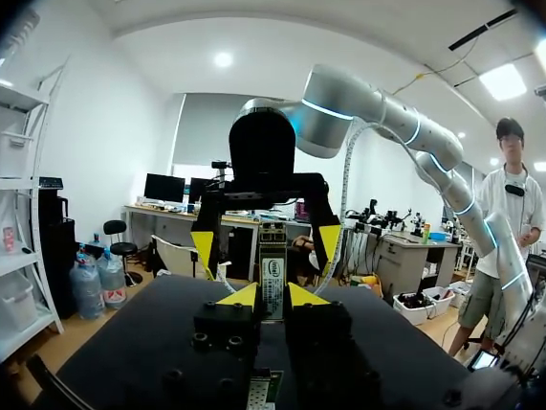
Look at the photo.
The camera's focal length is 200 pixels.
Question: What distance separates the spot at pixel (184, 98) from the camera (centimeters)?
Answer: Roughly 285.9 cm.

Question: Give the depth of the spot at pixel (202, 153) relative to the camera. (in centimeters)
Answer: 290.7 cm or so.

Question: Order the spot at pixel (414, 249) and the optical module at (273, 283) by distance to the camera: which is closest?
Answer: The closer one is the optical module at (273, 283).

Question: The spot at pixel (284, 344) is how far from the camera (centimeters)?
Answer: Depth: 31.3 cm.

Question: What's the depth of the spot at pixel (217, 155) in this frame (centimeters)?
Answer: Estimated at 290.5 cm.

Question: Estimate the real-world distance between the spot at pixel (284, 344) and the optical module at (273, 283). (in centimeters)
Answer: roughly 29.9 cm

